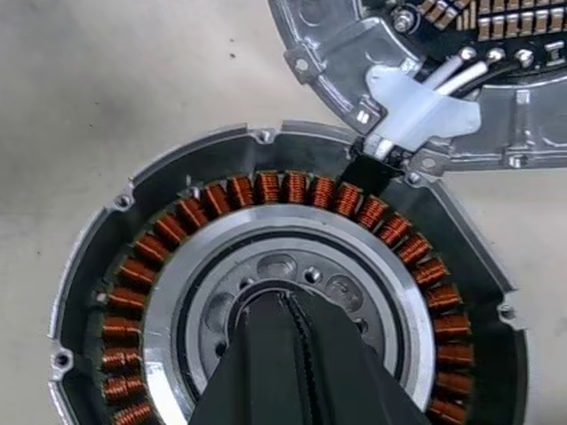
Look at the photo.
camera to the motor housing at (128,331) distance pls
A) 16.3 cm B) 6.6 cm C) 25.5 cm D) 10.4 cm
D)

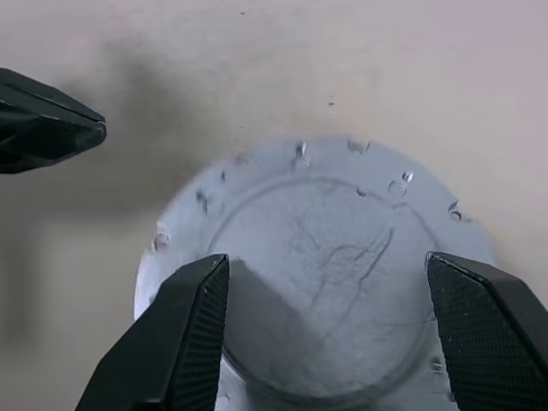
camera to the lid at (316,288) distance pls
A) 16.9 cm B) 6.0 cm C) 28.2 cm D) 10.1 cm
D)

